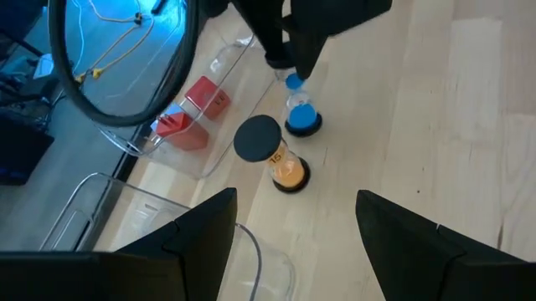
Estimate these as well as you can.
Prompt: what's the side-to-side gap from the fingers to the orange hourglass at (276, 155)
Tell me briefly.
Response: Roughly 0.2 in to the left.

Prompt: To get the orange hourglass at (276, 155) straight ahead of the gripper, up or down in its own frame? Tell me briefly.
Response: Move down.

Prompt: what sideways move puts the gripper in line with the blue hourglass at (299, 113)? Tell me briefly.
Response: Approximately 0.9 in to the right.

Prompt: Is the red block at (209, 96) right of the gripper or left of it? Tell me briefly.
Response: I'm going with left.

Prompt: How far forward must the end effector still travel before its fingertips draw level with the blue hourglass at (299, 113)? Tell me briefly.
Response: I'd say 8.9 in.

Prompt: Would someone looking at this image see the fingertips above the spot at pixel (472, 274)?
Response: Yes.

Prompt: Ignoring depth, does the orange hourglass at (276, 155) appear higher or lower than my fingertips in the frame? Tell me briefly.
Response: In the frame, the orange hourglass at (276, 155) appears higher than the fingertips.

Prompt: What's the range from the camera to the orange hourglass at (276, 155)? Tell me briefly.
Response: Somewhere near 9.8 in.

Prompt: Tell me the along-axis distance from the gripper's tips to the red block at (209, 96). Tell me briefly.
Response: Estimated 12.4 in.

